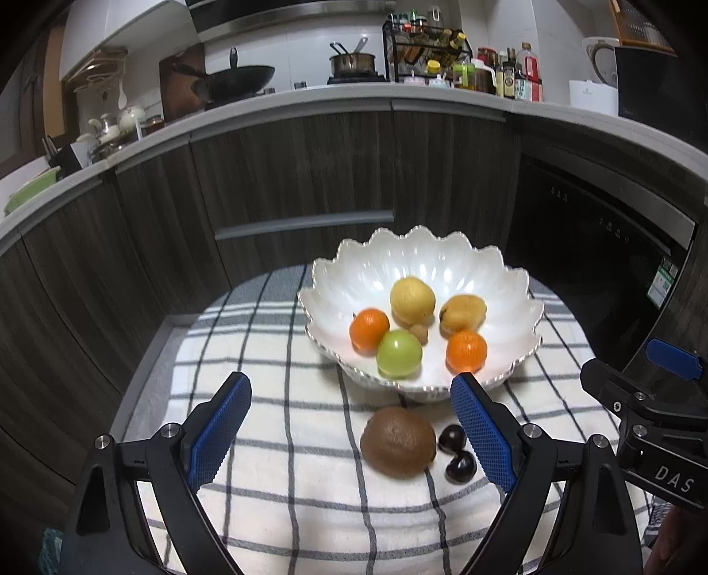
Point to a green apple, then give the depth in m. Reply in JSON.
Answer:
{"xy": [399, 354], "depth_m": 0.255}

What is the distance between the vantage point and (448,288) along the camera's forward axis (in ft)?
1.262

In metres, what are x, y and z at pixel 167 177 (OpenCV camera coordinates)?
(-0.589, -0.395, 0.658)

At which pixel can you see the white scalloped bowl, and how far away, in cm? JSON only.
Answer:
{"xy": [500, 283], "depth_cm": 33.2}

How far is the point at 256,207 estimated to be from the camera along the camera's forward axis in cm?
76.6

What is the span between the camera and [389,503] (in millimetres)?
181

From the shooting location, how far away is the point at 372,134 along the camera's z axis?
2.118 ft

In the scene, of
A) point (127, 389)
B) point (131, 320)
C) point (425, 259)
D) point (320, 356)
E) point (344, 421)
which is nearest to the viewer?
point (344, 421)

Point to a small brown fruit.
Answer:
(419,332)

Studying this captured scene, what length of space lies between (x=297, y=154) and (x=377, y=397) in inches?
26.63

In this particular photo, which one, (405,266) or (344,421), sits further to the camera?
(405,266)

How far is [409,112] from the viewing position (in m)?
0.602

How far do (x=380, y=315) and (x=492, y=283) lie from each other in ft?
0.587

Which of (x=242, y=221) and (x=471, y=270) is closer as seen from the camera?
(x=471, y=270)

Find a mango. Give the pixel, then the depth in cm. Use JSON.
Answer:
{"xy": [463, 314], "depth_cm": 29.5}

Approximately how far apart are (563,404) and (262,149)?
85.2 cm

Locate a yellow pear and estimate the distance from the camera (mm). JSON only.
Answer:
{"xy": [412, 301], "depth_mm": 307}

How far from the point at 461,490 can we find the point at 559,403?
155 mm

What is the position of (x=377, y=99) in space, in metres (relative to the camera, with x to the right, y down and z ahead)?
(0.070, -0.539, 0.579)

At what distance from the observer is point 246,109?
55.6 cm

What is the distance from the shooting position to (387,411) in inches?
8.24

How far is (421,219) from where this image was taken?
31.93 inches

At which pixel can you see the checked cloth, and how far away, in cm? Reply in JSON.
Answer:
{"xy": [310, 509], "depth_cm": 17.9}
